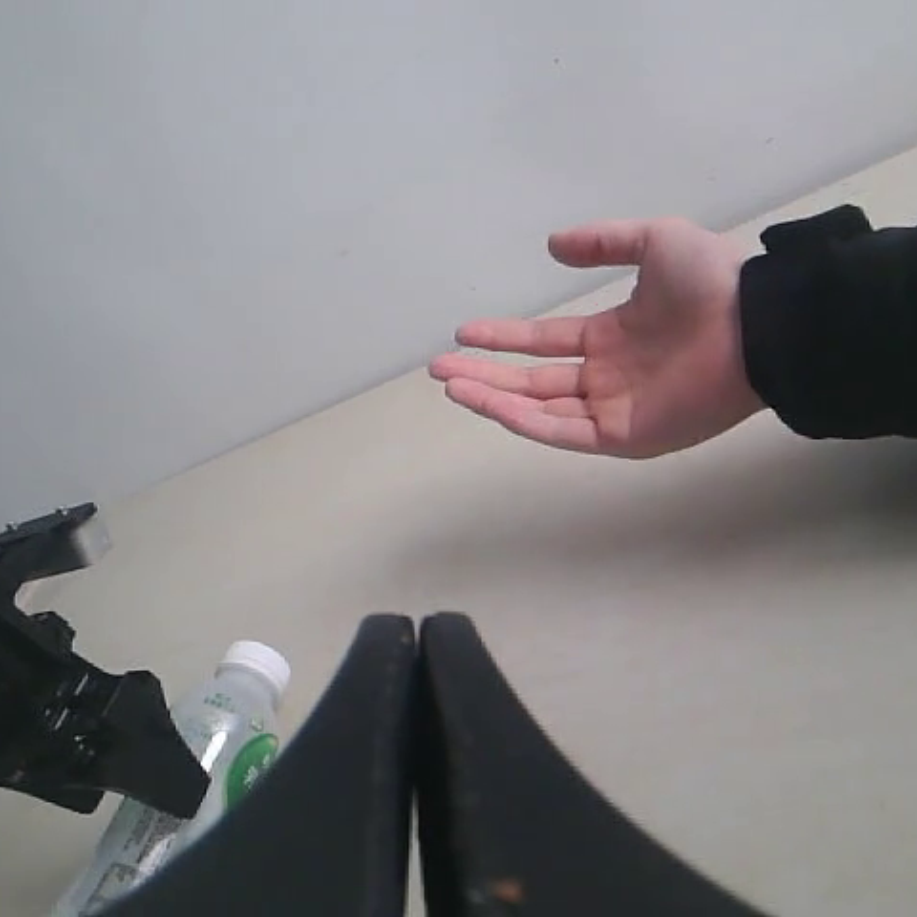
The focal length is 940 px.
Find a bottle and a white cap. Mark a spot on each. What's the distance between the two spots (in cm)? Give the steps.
Bottle: at (226, 717), depth ≈ 50.1 cm
White cap: at (255, 658), depth ≈ 53.7 cm
Gap across the image ≈ 2.4 cm
Depth gap = 53.7 - 50.1 = 3.6 cm
Total distance = sqrt(gap across the image^2 + depth gap^2) = sqrt(2.4^2 + 3.6^2) = 4.3 cm
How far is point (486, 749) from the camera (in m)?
0.084
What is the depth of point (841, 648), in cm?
36.4
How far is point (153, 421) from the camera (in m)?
0.976
